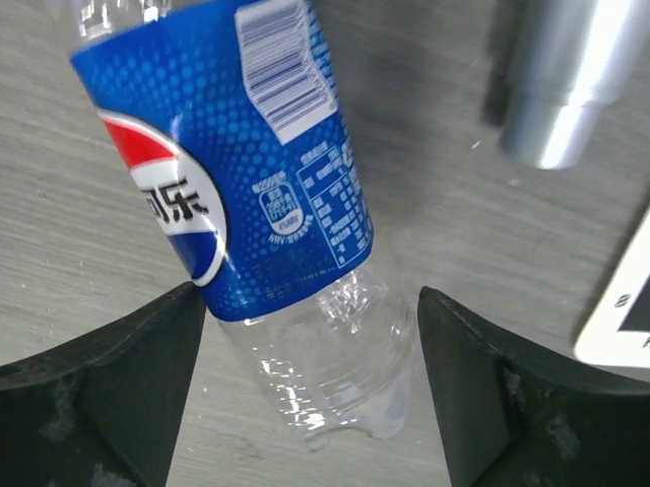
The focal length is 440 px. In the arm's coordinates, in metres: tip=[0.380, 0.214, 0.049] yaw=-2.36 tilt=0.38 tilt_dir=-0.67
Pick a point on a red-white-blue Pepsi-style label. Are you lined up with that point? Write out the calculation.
Red-white-blue Pepsi-style label: at (211, 85)
Spot straight below the gripper: (308, 294)
Gap right in the picture ≈ -0.019 m
Gap up in the picture ≈ 0.071 m
Picture right, in the arm's axes = (cos(yaw), sin(yaw)) = (cos(-2.36), sin(-2.36)) = (-0.710, -0.704)
Picture up, in the arm's axes = (-sin(yaw), cos(yaw)) = (0.704, -0.710)
Move = gap right * picture right + gap up * picture up = -0.019 * (-0.710, -0.704) + 0.071 * (0.704, -0.710) = (0.063, -0.037) m
Target = tip + move = (0.380, 0.214) + (0.063, -0.037) = (0.443, 0.177) m
Length of the move = sqrt(0.063^2 + (-0.037)^2) = 0.073 m
Lined up (within 0.02 m)? 0.073 >= 0.02, so no
